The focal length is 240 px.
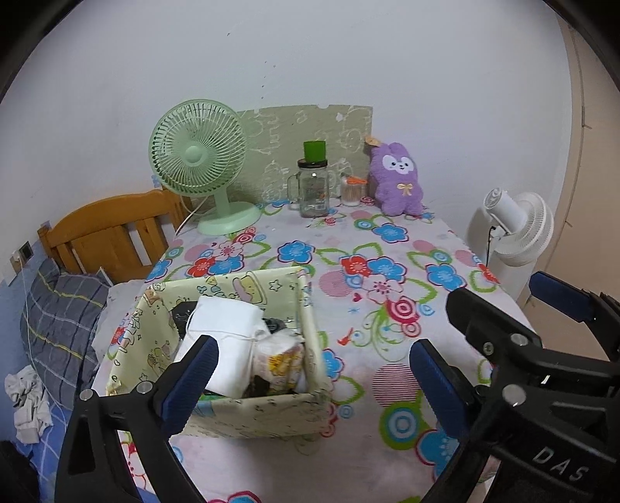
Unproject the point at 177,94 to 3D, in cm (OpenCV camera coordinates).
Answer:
(-38.1, -49.8, 45.2)

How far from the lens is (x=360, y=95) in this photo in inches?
20.35

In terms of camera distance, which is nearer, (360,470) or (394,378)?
(360,470)

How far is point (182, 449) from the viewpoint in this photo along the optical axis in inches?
6.80

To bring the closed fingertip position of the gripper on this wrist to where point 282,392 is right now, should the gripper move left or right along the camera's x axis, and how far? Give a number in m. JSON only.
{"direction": "left", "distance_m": 0.026}

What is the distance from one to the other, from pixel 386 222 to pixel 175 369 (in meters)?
0.553

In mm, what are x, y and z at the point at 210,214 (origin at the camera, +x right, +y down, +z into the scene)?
(-274, -151, 591)

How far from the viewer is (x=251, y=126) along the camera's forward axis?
553mm

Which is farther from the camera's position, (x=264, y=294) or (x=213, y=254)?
(x=213, y=254)

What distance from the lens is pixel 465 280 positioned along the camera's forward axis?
37.2 cm

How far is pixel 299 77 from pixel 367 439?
745mm

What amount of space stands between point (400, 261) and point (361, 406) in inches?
11.13

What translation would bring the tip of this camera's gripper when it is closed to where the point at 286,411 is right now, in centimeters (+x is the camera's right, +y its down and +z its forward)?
(-1.7, 6.1, 1.1)

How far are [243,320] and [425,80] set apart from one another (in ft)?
2.521

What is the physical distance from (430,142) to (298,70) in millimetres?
443

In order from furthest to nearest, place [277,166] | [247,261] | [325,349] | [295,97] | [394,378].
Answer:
1. [277,166]
2. [295,97]
3. [247,261]
4. [325,349]
5. [394,378]

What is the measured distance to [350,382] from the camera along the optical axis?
0.247m

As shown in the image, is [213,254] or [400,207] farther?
[400,207]

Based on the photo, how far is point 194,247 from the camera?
0.500 metres

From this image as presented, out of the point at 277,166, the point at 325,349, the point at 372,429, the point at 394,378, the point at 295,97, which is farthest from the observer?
the point at 277,166

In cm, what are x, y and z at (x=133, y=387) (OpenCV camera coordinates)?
(-17.3, 11.3, 16.1)

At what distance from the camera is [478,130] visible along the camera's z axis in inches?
21.92

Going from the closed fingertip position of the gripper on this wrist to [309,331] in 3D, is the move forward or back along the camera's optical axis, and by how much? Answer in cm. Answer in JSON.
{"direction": "forward", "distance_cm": 6.2}

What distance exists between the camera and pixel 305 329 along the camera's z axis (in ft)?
0.664

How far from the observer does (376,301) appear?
347mm

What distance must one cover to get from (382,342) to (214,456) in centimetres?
24.3

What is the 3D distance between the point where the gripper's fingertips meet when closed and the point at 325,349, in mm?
169
